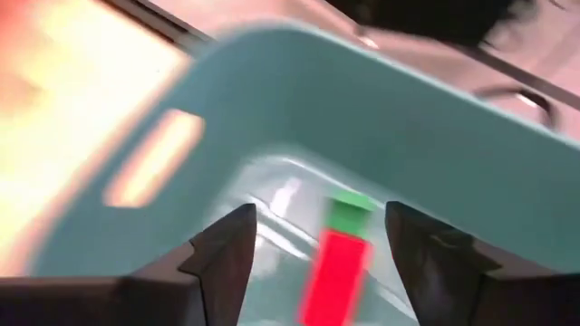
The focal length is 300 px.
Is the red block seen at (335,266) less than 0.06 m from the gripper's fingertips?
No
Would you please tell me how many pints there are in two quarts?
There are four pints in two quarts.
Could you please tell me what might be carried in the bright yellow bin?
The bin is actually teal, not yellow.
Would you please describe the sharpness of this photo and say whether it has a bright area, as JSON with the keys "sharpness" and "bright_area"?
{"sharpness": "blurry", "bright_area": true}
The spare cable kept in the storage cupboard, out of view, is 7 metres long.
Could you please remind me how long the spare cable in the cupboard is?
The spare cable is 7 metres long.
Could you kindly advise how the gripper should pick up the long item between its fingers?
Please close the fingers gently around its sides.
